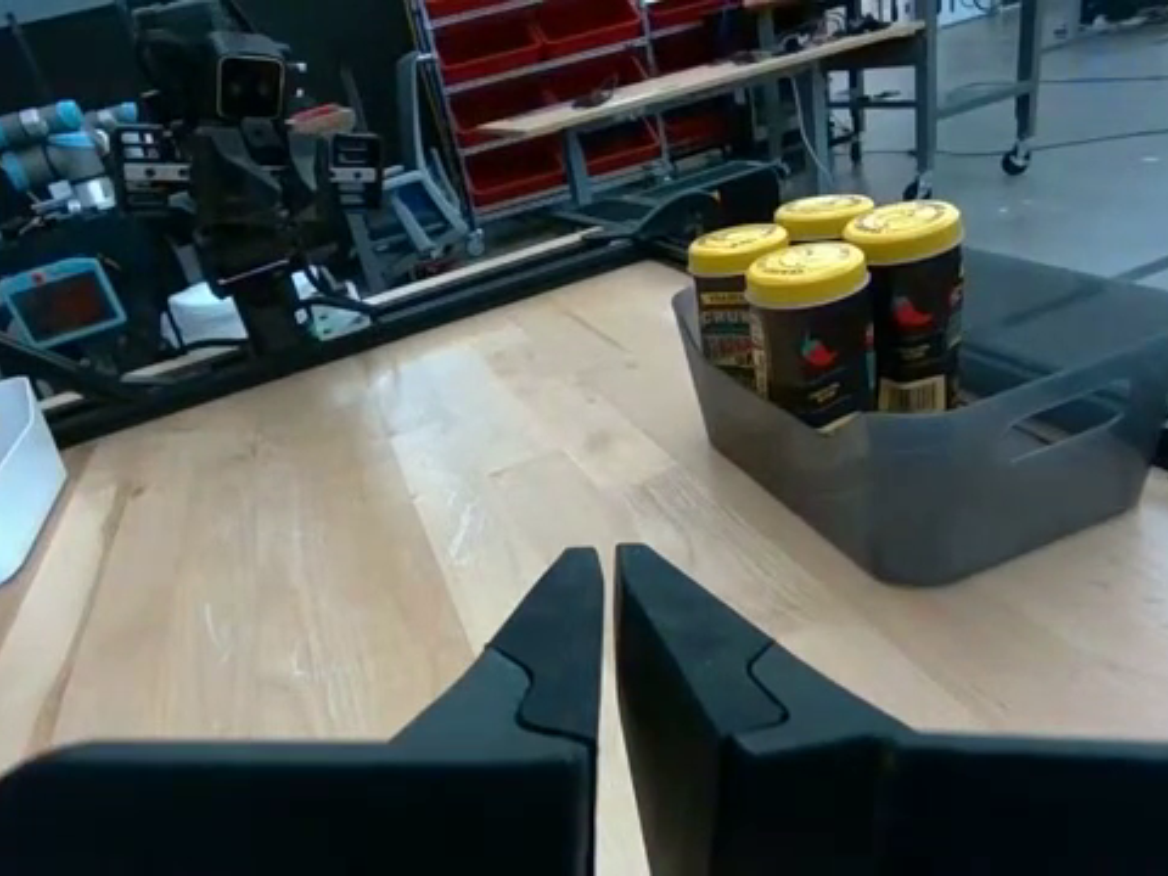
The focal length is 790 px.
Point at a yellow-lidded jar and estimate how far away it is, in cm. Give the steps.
Pixel: (721, 254)
Edge pixels: (710, 361), (742, 226)
Size in the image = sqrt((742 - 710)^2 + (361 - 226)^2) = 139 px
Real size ≈ 6.8 cm
Depth = focal length * real size / size in the image = 790 * 6.8 / 139 = 38.6 cm
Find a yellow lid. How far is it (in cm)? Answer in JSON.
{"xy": [903, 232], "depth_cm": 33.5}
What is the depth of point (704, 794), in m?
0.067
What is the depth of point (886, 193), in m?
3.507
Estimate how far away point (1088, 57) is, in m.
4.863
